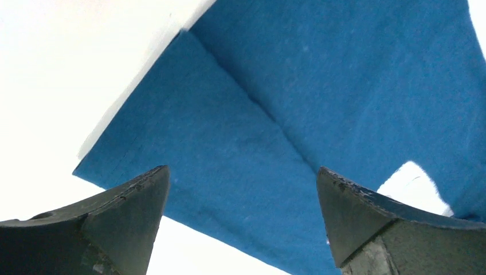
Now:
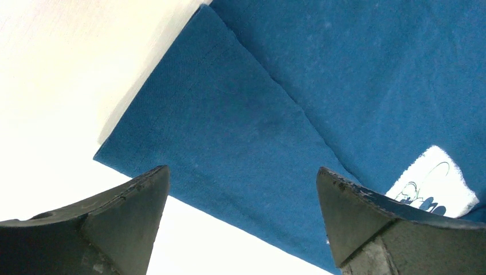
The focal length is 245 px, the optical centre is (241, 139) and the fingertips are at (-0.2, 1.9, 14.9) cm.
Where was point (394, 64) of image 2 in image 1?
[369, 85]
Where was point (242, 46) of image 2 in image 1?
[222, 68]
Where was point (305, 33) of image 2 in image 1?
[283, 56]
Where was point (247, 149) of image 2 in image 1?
[226, 165]
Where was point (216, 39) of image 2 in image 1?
[196, 61]
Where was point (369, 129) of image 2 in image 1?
[347, 146]
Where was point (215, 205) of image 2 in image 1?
[195, 218]
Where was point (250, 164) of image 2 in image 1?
[229, 178]
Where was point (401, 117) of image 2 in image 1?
[377, 134]
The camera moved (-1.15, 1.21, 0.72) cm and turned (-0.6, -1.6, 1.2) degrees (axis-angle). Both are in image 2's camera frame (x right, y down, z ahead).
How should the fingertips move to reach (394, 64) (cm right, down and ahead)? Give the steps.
Match in image 1: (369, 85)
Lens distortion: small
With the camera's turn undone = (369, 85) rotated by (0.6, 1.6, -1.2) degrees = (377, 79)
Shift in x = 377 − 394 = -17 px
Pixels from centre = 377 − 241 = 136 px
Depth = (focal length × move right − pixels from centre × move ahead) / shift = (245 × (-1.15) − 136 × 0.72) / (-17) = (-281.75 − 97.92) / (-17) = -379.67 / (-17) = 22.3 cm
Right of the camera ≈ 14.1 cm
Down from the camera ≈ -7.0 cm
Offset = (right, down, depth) − fingertips = (14.1, -7.0, 22.3) − (-0.2, 1.9, 14.9) = (14.3, -8.9, 7.4) cm
Would closing now pinch that exact spot? no
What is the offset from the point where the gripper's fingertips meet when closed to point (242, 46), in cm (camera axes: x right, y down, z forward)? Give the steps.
Match in image 1: (222, 68)
Lens distortion: small
With the camera's turn undone = (222, 68) rotated by (0.6, 1.6, -1.2) degrees = (227, 66)
Shift in y = 66 − 46 = 20 px
Pixels from centre = 66 − 139 = -73 px
Depth = (focal length × move down − pixels from centre × move ahead) / shift = (245 × 1.21 − (-73) × 0.72) / 20 = (296.45 − (-52.56)) / 20 = 349.01 / 20 = 17.5 cm
Right of the camera = (x − centre x) × depth / focal length = (242 − 241) × 17.5 / 245 = 0.1 cm
Down from the camera = (y − centre y) × depth / focal length = (46 − 139) × 17.5 / 245 = -6.6 cm
Offset = (right, down, depth) − fingertips = (0.1, -6.6, 17.5) − (-0.2, 1.9, 14.9) = (0.3, -8.5, 2.6) cm
Would closing now pinch that exact spot? no
